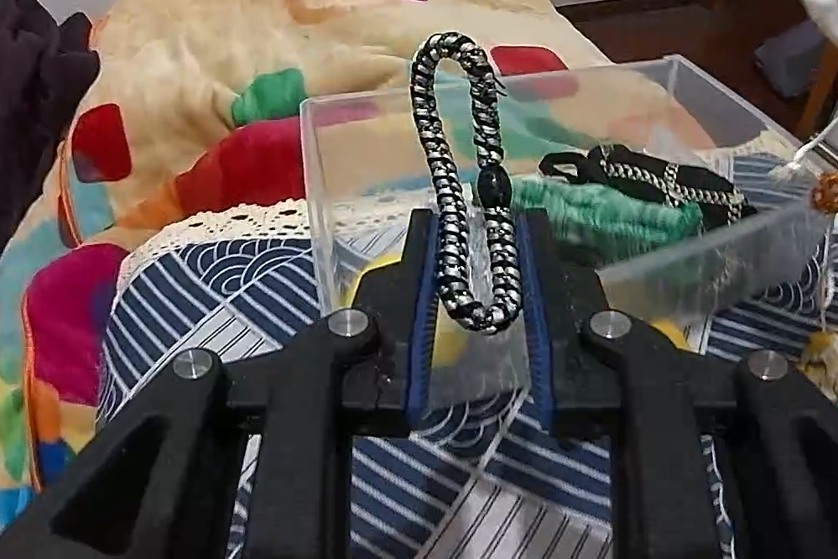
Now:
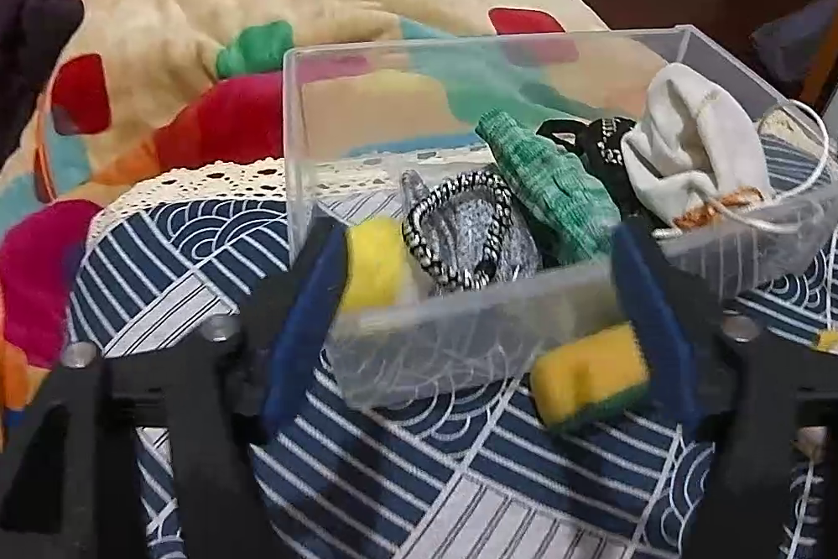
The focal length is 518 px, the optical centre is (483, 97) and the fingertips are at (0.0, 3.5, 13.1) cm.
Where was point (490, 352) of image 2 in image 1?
[501, 366]
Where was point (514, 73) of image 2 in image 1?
[518, 109]
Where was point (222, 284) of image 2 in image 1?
[252, 315]
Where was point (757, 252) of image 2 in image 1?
[745, 262]
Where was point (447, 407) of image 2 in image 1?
[462, 417]
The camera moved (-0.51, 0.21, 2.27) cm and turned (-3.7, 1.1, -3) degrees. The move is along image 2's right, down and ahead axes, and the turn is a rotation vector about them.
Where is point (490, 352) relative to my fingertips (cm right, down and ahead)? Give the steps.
In image 1: (501, 366)
Lens distortion: too large to triangulate
Estimated depth ~ 16.1 cm
Right of the camera ~ 0.2 cm
Down from the camera ~ 8.7 cm
Offset = (right, down, depth) - fingertips = (0.2, 8.7, 16.1) - (0.0, 3.5, 13.1) = (0.2, 5.2, 3.0) cm
Would the fingertips close on that exact spot? no
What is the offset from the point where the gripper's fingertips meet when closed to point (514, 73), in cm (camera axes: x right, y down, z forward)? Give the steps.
In image 1: (518, 109)
Lens distortion: small
With the camera's turn undone = (518, 109) rotated by (3.7, -1.1, 3) degrees = (508, 77)
Shift in x = 508 - 514 = -6 px, too small to triangulate
Estimated depth ~ 29.9 cm
Right of the camera = (x - centre x) * depth / focal length = (514 - 483) * 29.9 / 518 = 1.8 cm
Down from the camera = (y - centre y) * depth / focal length = (73 - 97) * 29.9 / 518 = -1.4 cm
Offset = (right, down, depth) - fingertips = (1.8, -1.4, 29.9) - (0.0, 3.5, 13.1) = (1.8, -4.9, 16.8) cm
Would the fingertips close on that exact spot? no
